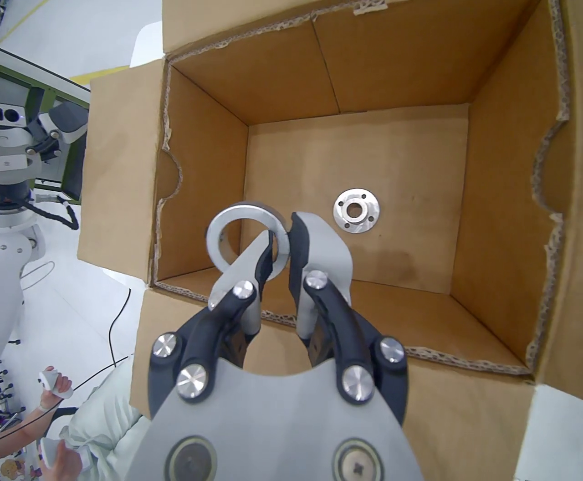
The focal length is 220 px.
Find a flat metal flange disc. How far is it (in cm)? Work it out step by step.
Pixel: (355, 211)
Edge pixels: (333, 211), (380, 211)
Span in the image = 380 - 333 = 47 px
Real span ≈ 5.9 cm
Depth = focal length * real span / span in the image = 220 * 5.9 / 47 = 27.6 cm
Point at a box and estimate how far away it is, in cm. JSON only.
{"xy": [501, 182], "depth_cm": 15.7}
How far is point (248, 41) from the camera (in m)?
0.176
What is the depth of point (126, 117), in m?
0.223
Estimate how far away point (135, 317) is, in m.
1.404
